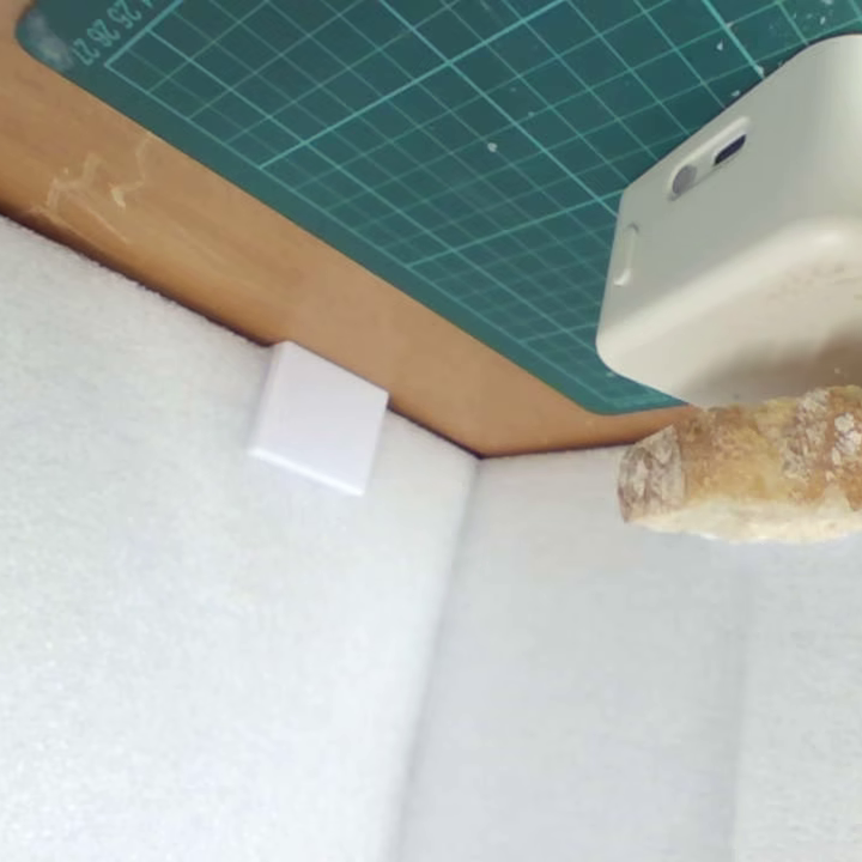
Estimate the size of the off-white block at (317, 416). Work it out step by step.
Actual size ≈ 7.8 cm
Edges: (262, 395), (377, 439)
Apparent size = √((377 - 262)² + (439 - 395)²) = 123 px
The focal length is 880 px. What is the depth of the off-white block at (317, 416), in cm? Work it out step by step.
Depth = focal length × actual size / apparent size = 880 × 7.8 / 123 = 55.8 cm
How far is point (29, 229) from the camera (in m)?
0.44
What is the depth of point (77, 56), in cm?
31.2
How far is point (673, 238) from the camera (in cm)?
27.5
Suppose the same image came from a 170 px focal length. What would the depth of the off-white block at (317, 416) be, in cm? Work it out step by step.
Depth = focal length × actual size / apparent size = 170 × 7.8 / 123 = 10.8 cm
